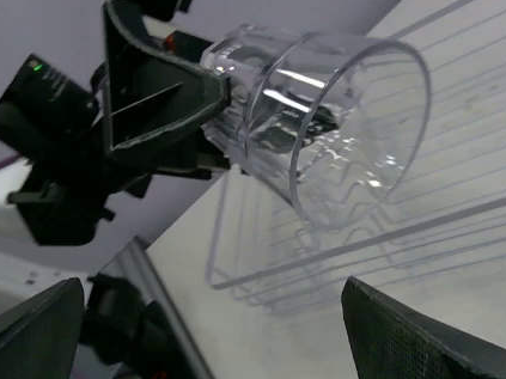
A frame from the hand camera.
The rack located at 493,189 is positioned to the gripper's right.
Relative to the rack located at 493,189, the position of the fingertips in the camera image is lower.
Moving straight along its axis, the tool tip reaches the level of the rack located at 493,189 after 24.8 cm.
